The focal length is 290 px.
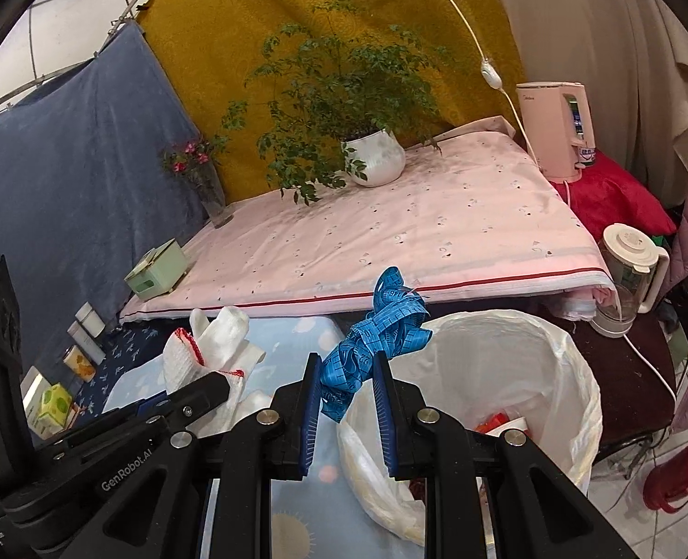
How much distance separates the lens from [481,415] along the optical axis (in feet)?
1.271

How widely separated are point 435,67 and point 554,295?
2.331 ft

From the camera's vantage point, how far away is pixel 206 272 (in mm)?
735

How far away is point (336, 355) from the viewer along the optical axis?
0.131 m

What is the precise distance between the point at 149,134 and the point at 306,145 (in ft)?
2.795

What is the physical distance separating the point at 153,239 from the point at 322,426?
116.2 cm

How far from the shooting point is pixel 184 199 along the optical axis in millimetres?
1152

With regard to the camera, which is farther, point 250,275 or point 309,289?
point 250,275

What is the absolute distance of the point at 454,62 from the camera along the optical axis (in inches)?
17.74

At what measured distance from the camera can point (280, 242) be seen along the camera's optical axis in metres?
0.663

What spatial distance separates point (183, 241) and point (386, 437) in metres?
1.361

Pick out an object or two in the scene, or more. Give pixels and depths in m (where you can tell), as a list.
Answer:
- red bottle [680, 471]
- kettle [631, 277]
- white-lined trash bin [573, 374]: 0.196 m
- bunched blue measuring tape [377, 332]: 0.136 m

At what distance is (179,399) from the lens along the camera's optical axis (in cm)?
10.4

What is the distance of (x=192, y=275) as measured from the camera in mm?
773

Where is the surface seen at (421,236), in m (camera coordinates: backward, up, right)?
(-0.442, 0.069, 0.122)

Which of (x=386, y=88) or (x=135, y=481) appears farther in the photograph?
(x=386, y=88)

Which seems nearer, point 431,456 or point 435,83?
point 431,456

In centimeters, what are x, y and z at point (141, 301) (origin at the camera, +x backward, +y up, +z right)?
(-79.7, -6.8, -68.8)
